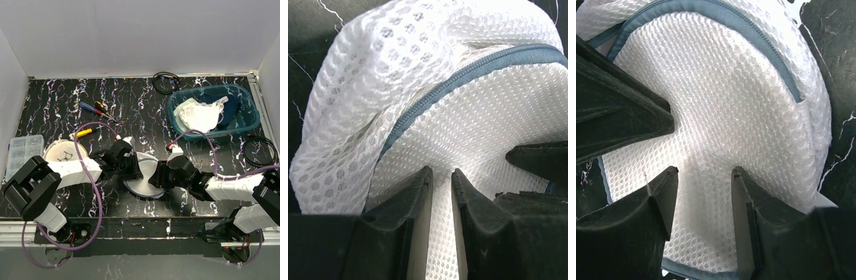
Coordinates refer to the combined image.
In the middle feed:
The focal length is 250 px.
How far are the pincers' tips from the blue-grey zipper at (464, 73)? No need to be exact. Approximately 7 cm.
